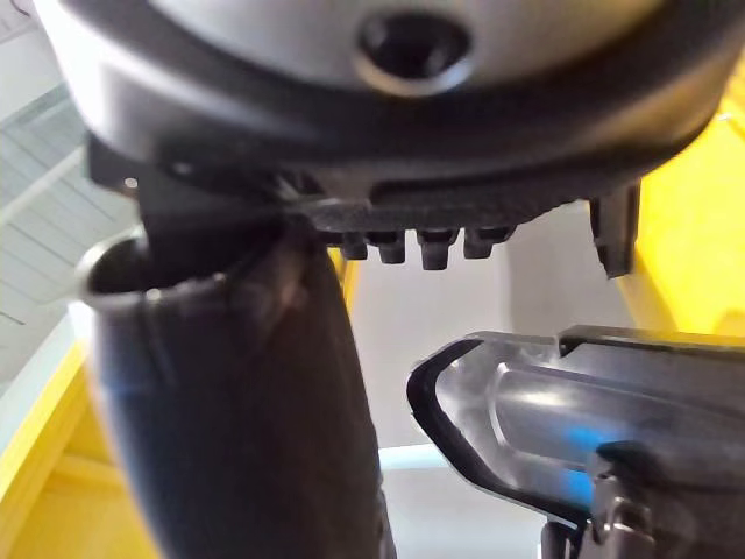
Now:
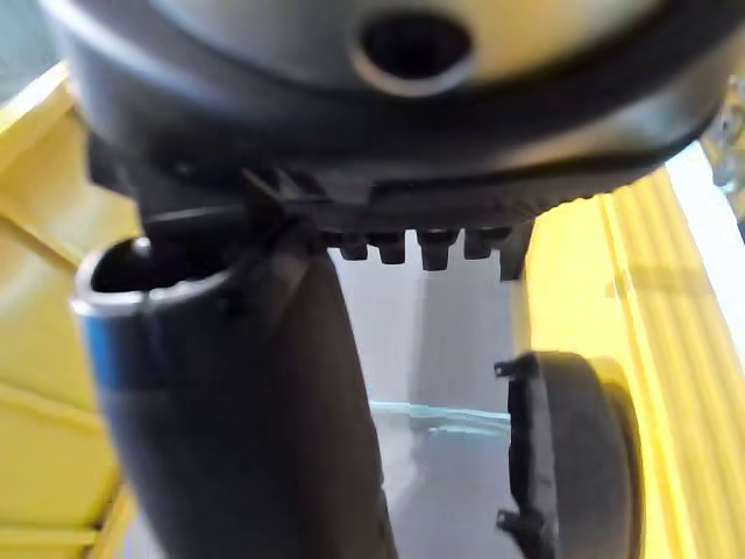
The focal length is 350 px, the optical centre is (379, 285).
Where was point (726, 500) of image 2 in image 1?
out of view
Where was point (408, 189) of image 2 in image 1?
on the gripper
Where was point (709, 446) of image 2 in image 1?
out of view
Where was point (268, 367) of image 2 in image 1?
on the gripper
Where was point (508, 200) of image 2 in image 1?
on the gripper
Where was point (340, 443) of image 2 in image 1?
on the gripper
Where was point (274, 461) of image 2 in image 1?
on the gripper
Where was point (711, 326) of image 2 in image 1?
out of view
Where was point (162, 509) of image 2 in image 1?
on the gripper
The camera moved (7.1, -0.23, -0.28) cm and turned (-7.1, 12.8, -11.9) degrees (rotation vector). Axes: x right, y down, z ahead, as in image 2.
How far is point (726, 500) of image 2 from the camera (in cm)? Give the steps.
Same point in image 1: out of view, so can't triangulate
Estimated depth ~ 6.3 cm
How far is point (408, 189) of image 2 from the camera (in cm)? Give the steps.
Same point in image 1: it moves with the camera, so can't triangulate
Estimated depth ~ 6.1 cm
